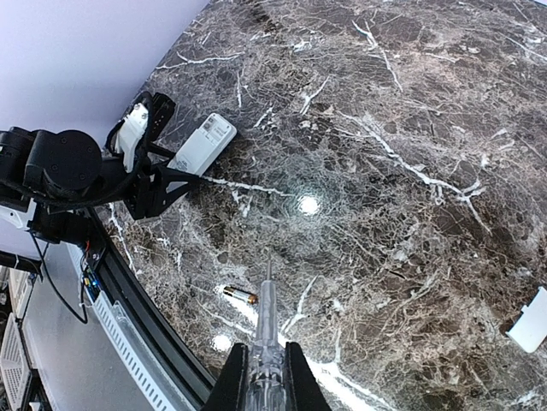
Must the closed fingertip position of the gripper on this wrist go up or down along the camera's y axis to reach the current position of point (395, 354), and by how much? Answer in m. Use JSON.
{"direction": "down", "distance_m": 0.089}

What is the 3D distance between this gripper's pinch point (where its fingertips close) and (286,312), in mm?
221

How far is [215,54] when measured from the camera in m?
0.527

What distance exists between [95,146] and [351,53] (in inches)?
13.80

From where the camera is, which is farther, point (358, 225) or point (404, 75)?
point (404, 75)

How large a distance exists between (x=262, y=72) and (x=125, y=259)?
391 millimetres

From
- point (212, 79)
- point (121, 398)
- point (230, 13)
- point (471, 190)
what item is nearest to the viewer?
point (471, 190)

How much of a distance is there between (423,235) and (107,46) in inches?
29.46

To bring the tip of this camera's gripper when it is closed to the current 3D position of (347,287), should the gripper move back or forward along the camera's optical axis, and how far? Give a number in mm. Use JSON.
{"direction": "forward", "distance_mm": 188}

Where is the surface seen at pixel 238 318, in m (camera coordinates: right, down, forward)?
(-0.032, 0.132, 0.329)

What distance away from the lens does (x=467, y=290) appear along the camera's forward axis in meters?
0.223

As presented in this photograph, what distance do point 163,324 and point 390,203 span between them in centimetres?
33.8

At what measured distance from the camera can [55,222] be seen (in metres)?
0.450

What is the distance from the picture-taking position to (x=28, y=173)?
0.698 ft

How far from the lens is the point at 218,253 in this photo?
37.2 cm

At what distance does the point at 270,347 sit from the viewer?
0.087 metres

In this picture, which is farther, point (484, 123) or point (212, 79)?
point (212, 79)

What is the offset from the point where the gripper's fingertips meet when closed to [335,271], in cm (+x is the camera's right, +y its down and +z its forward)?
(7.2, 1.6, 19.9)

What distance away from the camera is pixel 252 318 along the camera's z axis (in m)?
0.320

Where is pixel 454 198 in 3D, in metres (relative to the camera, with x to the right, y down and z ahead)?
(0.190, -0.008, 0.254)

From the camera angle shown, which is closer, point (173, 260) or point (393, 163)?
point (393, 163)

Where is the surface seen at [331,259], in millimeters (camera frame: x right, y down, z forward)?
(69, 56, 299)

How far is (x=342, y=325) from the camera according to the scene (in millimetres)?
272

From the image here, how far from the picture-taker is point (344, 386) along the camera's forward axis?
249mm

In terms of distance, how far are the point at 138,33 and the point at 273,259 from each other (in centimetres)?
65.7

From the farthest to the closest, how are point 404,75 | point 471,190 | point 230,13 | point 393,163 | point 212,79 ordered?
point 230,13
point 212,79
point 404,75
point 393,163
point 471,190

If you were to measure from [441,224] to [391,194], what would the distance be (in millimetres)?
62
